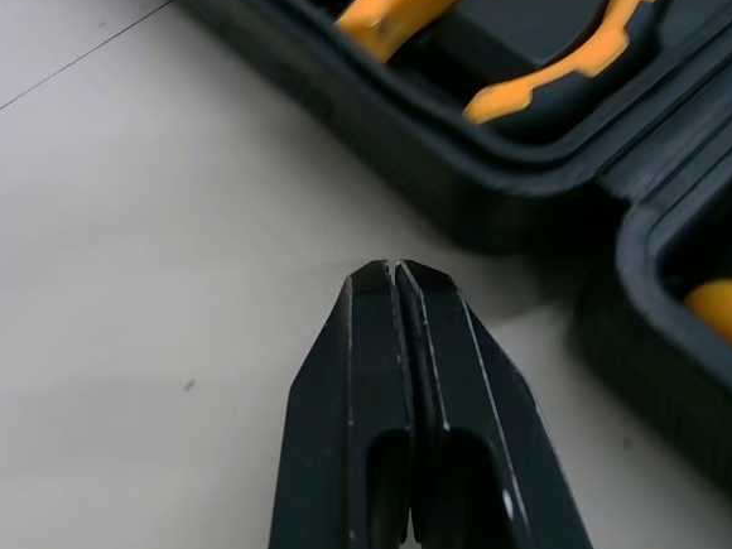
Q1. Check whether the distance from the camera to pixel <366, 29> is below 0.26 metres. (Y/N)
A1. Y.

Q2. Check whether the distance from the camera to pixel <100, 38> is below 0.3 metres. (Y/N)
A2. Y.

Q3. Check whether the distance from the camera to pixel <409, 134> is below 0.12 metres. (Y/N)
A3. Y.

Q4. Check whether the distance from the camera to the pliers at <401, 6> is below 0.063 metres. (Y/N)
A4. N.

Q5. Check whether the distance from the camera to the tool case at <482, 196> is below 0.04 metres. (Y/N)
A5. N.

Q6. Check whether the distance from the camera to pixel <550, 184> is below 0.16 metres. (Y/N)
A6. Y.

